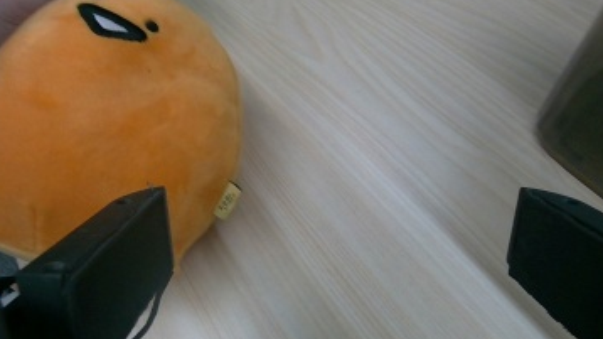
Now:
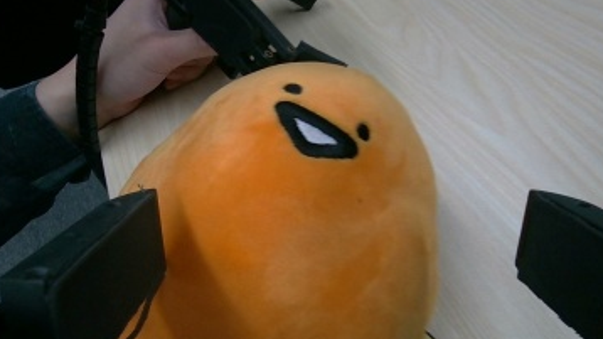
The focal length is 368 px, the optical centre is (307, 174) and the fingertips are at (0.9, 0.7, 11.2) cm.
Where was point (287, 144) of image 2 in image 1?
[83, 27]
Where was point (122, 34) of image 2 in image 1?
out of view
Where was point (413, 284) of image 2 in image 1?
[203, 134]
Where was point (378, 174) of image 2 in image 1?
[165, 56]
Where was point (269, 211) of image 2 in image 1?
[68, 68]
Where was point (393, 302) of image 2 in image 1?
[183, 142]
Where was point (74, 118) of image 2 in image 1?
out of view
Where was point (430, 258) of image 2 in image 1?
[221, 123]
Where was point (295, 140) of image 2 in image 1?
[91, 26]
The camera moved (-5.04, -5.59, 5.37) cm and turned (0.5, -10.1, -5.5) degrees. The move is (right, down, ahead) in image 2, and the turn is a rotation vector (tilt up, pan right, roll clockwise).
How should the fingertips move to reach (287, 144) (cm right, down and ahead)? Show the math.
In image 1: (83, 27)
Lens distortion: small
With the camera's turn undone = (83, 27) rotated by (-0.5, 10.1, 5.5) degrees = (178, 26)
Parallax in y = 26 - 144 = -118 px
Pixels from centre = 26 - 174 = -148 px
Depth = (focal length × move down - pixels from centre × move ahead) / parallax = (368 × (-5.59) - (-148) × 5.37) / (-118) = (-2057.12 - (-794.76)) / (-118) = -1262.36 / (-118) = 10.7 cm
Right of the camera = (x - centre x) × depth / focal length = (287 - 307) × 10.7 / 368 = -0.6 cm
Down from the camera = (y - centre y) × depth / focal length = (144 - 174) × 10.7 / 368 = -0.9 cm
From the fingertips = (right, down, depth) - fingertips = (-0.6, -0.9, 10.7) - (0.9, 0.7, 11.2) = (-1.5, -1.6, -0.5) cm
If I closed now, would that point be between the fingertips? maybe
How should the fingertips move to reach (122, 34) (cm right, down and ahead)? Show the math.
In image 1: out of view, so can't triangulate
Depth ≈ 23.7 cm
Right of the camera ≈ -12.1 cm
Down from the camera ≈ -9.1 cm
From the fingertips = (right, down, depth) - fingertips = (-12.1, -9.1, 23.7) - (0.9, 0.7, 11.2) = (-13.0, -9.8, 12.5) cm
If I closed now, would that point be between the fingertips? no
